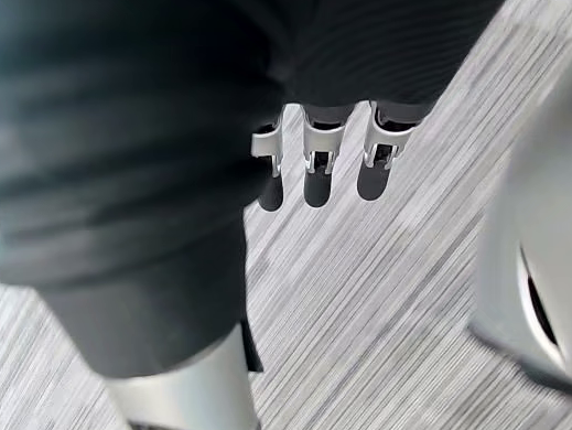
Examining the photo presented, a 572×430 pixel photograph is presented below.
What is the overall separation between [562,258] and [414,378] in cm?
45.3

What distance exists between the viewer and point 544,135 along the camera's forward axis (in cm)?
11.9

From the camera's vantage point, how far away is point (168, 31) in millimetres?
41

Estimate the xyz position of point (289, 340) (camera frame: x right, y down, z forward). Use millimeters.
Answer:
(7, 225, 588)

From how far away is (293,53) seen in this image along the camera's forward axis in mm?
68

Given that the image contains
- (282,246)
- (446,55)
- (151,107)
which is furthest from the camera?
(282,246)

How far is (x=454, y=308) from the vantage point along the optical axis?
0.478 meters

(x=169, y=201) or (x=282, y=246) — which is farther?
(x=282, y=246)

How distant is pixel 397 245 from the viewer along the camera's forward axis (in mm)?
527

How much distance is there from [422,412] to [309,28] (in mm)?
563

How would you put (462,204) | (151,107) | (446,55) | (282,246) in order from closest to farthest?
(151,107) < (446,55) < (462,204) < (282,246)

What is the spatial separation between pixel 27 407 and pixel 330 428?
0.907 metres

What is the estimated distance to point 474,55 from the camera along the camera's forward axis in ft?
1.695

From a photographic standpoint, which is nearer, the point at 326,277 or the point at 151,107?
the point at 151,107

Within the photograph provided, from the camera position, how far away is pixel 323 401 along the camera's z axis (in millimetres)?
545

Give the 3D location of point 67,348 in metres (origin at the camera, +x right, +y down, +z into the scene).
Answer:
(-0.569, 0.351, 0.866)

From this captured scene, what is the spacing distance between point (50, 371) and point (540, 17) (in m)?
1.297

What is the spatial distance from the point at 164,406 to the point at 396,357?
1.714 feet

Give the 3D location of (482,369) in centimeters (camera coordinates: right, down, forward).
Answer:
(27.4, 21.6, 45.1)

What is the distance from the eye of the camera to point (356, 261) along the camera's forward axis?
21.81 inches

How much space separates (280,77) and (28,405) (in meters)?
1.248

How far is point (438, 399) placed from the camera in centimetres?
46.9

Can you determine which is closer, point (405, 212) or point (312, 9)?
point (312, 9)
